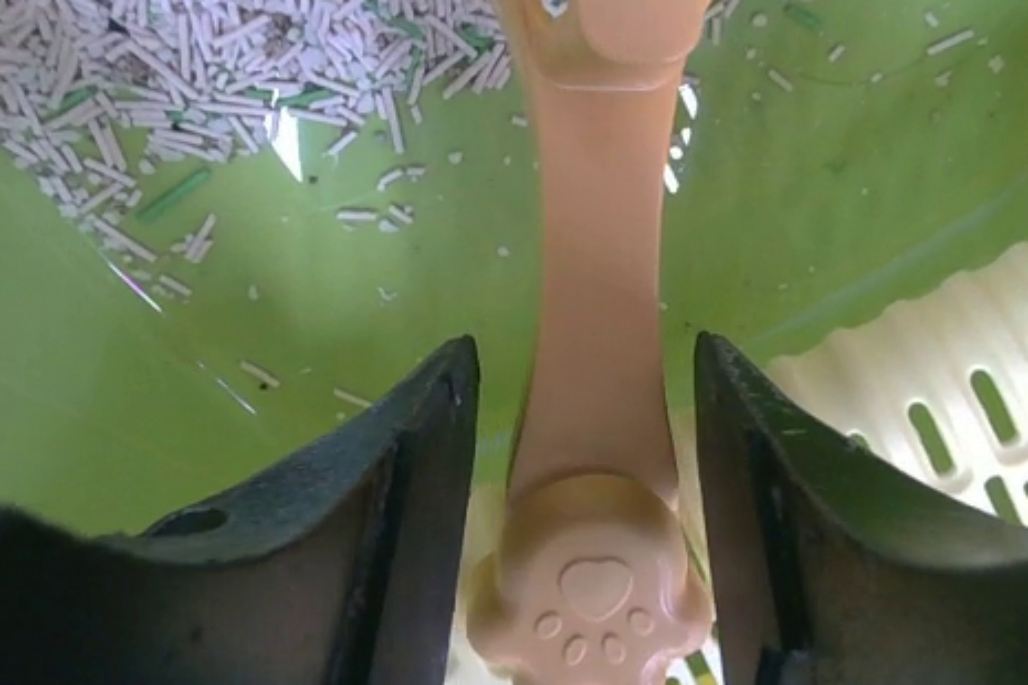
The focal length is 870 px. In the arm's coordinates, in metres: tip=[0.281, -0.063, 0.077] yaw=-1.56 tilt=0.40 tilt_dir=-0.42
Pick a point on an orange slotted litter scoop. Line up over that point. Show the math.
Orange slotted litter scoop: at (589, 595)
Going straight down, the gripper lands at: (581, 356)
Error right in the image ≈ -0.007 m
Error up in the image ≈ -0.003 m
Image right, in the arm's axes = (cos(yaw), sin(yaw)) = (cos(-1.56), sin(-1.56)) = (0.011, -1.000)
Image up, in the arm's axes = (-sin(yaw), cos(yaw)) = (1.000, 0.011)
Move = error right * image right + error up * image up = -0.007 * (0.011, -1.000) + (-0.003) * (1.000, 0.011) = (-0.003, 0.007) m
Target = tip + move = (0.281, -0.063) + (-0.003, 0.007) = (0.278, -0.056) m
Distance to move = sqrt((-0.003)^2 + 0.007^2) = 0.008 m
Lined up before moving (within 0.02 m)? 0.008 < 0.02, so yes
